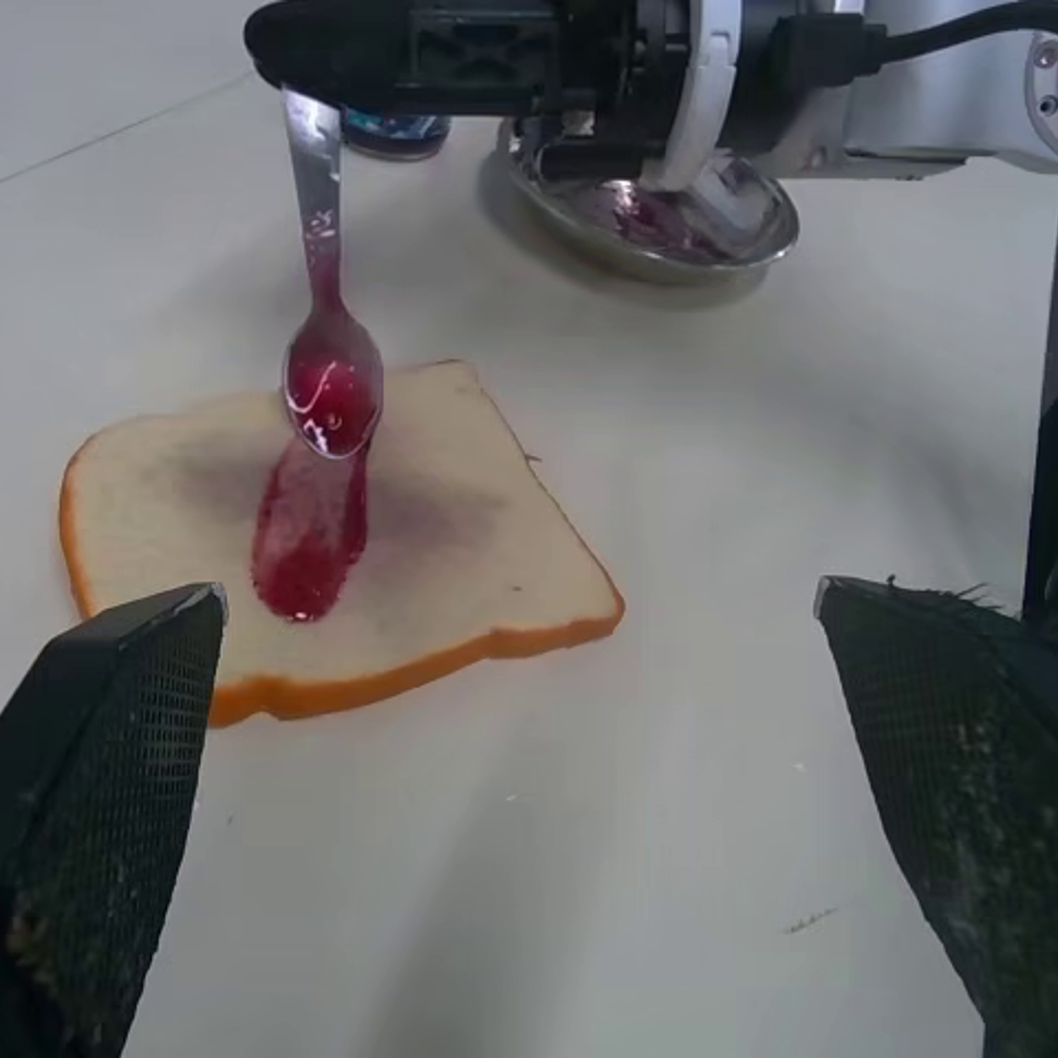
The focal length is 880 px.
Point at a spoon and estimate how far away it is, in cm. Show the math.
Position in the image: (333, 380)
Opposite edges: (332, 109), (332, 457)
Size in pixels = 457 - 109 = 348 px
True size ~ 8.9 cm
Depth = focal length * true size / size in pixels = 880 * 8.9 / 348 = 22.5 cm
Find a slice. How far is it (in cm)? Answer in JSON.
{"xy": [477, 571], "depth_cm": 23.6}
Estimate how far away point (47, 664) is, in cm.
7.4
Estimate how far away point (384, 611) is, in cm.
22.0
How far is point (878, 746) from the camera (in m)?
0.090
